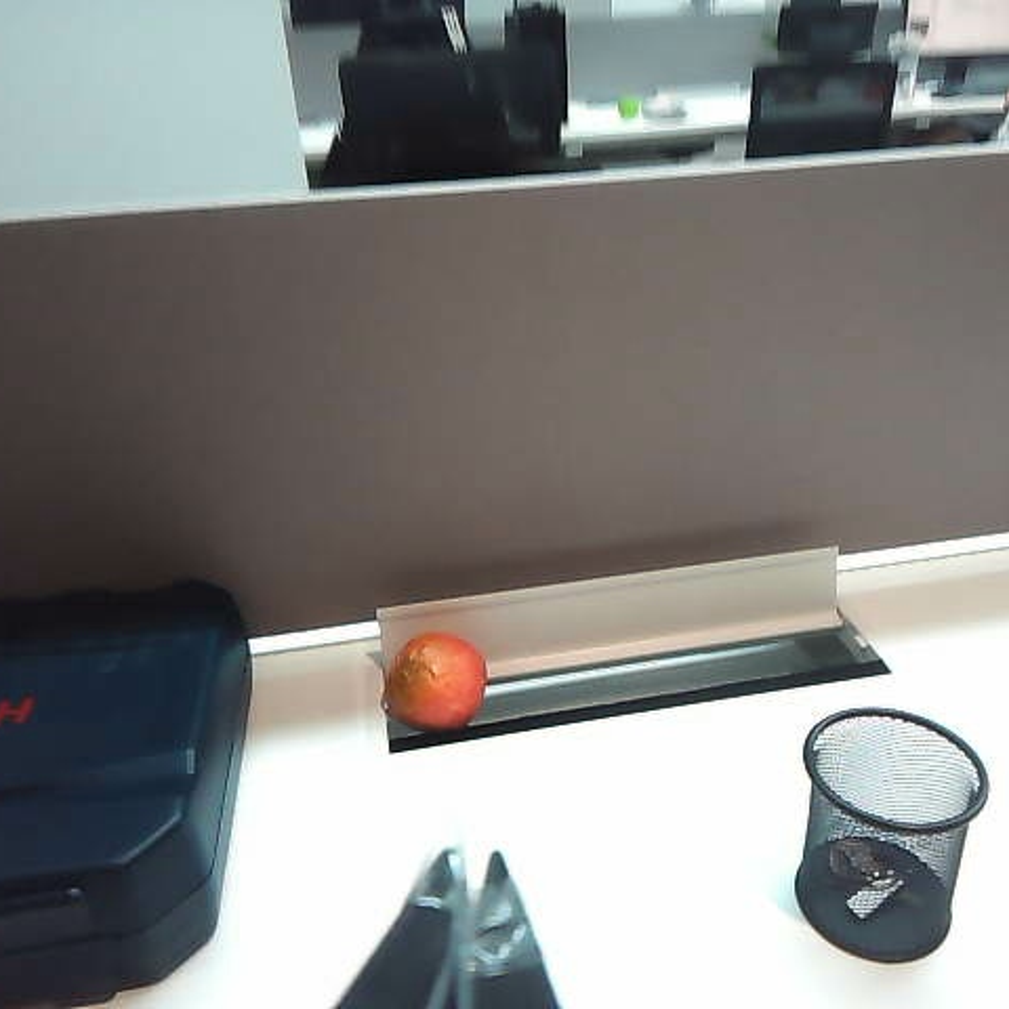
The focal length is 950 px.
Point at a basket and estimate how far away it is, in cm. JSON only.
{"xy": [892, 831], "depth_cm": 46.0}
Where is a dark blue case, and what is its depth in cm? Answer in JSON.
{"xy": [49, 789], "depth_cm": 50.8}
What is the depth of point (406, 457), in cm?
68.9
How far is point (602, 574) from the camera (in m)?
0.775
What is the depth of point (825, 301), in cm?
69.5
